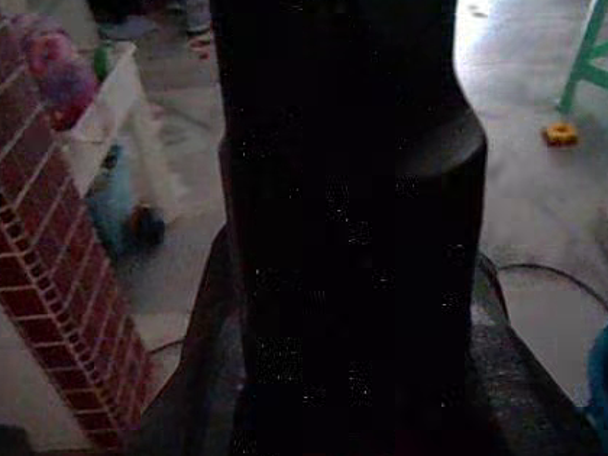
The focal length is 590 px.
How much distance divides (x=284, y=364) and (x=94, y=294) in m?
0.780

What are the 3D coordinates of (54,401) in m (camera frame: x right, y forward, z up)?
(-0.346, 0.800, -0.241)

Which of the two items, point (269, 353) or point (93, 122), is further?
point (93, 122)

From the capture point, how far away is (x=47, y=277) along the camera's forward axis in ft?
2.172

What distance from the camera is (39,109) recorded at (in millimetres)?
697

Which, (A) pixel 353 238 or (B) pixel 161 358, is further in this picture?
(B) pixel 161 358

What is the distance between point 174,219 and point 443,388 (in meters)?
1.271

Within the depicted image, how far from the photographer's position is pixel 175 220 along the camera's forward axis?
130.4 centimetres

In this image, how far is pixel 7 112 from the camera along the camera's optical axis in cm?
62.5

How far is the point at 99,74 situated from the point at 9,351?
20.33 inches

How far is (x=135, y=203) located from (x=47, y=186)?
601mm

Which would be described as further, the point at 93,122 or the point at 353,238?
the point at 93,122

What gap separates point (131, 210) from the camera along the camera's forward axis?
1257 mm

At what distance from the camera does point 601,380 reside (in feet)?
2.075

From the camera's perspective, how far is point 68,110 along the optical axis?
2.920 ft

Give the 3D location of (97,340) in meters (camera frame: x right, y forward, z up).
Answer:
(-0.273, 0.770, -0.150)

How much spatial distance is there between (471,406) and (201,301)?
3.7 cm

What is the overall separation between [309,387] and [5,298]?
702 millimetres

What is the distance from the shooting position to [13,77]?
649 millimetres

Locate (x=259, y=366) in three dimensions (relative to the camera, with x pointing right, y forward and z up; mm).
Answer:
(-5, 62, -15)

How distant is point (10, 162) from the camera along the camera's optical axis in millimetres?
618
